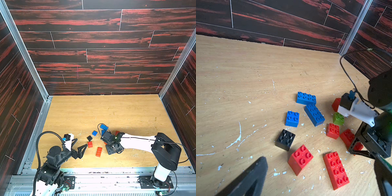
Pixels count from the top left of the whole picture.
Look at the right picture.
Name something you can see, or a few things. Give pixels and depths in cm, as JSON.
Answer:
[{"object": "red square", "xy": [300, 158], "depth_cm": 20.7}, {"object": "black square", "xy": [285, 139], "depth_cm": 24.5}, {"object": "lime green square", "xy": [338, 118], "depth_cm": 31.9}, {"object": "blue square", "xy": [292, 118], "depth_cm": 28.6}]

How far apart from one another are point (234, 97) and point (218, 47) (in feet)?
0.786

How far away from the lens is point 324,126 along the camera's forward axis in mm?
316

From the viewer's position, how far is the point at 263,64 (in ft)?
1.487

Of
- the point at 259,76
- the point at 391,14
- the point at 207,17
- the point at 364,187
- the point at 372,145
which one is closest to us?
the point at 372,145

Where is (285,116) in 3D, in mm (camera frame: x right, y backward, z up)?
(-20, -310, -48)

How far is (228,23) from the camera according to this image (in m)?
0.495

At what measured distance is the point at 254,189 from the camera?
0.291 feet

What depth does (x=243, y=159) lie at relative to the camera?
0.744ft

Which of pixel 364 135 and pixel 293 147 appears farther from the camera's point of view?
pixel 293 147

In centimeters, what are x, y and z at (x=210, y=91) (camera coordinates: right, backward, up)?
(-19.7, -31.6, 1.6)

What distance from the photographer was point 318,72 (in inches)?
21.01

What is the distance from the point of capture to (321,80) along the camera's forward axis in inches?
19.24

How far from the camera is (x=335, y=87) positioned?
47.9cm

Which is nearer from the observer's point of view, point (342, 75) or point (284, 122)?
point (284, 122)

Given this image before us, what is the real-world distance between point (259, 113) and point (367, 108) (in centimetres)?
26.5

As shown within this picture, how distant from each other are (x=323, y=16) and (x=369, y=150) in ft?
2.247

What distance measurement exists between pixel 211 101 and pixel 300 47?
54.5 centimetres
